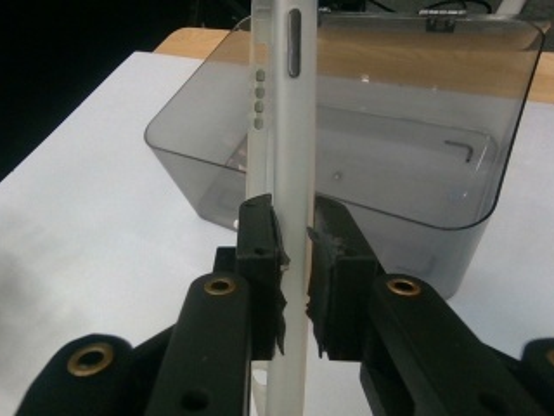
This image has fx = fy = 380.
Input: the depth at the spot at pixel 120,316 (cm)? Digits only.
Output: 30.2
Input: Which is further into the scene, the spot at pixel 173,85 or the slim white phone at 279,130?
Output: spot at pixel 173,85
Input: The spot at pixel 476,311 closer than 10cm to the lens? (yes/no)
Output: No.
